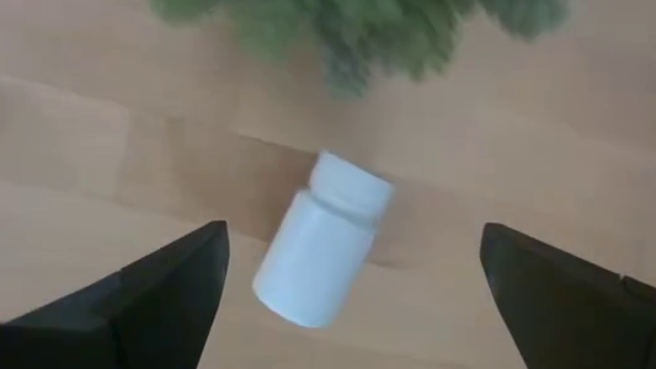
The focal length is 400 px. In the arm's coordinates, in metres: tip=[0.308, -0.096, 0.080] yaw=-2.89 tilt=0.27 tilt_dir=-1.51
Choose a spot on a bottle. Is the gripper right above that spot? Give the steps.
Bottle: pixel (324, 239)
Spot straight below the gripper: (334, 202)
Gap right in the image: about -0.004 m
Gap up in the image: about -0.015 m
Image right, in the arm's axes = (cos(yaw), sin(yaw)) = (cos(-2.89), sin(-2.89)) = (-0.969, -0.249)
Image up, in the arm's axes = (-sin(yaw), cos(yaw)) = (0.249, -0.969)
Move = gap right * image right + gap up * image up = -0.004 * (-0.969, -0.249) + (-0.015) * (0.249, -0.969) = (0.000, 0.016) m
New position = tip + move = (0.308, -0.096) + (0.000, 0.016) = (0.308, -0.080) m
Length of the move = sqrt(0.000^2 + 0.016^2) = 0.016 m
Lined up (within 0.02 m)? 0.016 < 0.02, so yes
